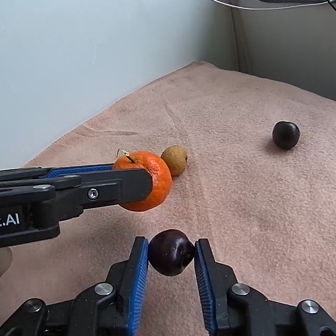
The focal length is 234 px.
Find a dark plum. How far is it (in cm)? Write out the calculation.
Location: (171, 251)
Edges: (155, 268), (185, 235)
Size in pixels = √((185 − 155)² + (268 − 235)²) = 45 px
Actual size ≈ 2.3 cm
Depth = focal length × actual size / size in pixels = 234 × 2.3 / 45 = 12.0 cm
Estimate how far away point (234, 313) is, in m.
0.069
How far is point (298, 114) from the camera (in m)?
0.228
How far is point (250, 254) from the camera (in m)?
0.145
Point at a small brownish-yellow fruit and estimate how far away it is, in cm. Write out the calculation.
Location: (175, 160)
Edges: (169, 146), (184, 171)
Size in pixels = √((184 − 169)² + (171 − 146)²) = 29 px
Actual size ≈ 2.6 cm
Depth = focal length × actual size / size in pixels = 234 × 2.6 / 29 = 21.0 cm
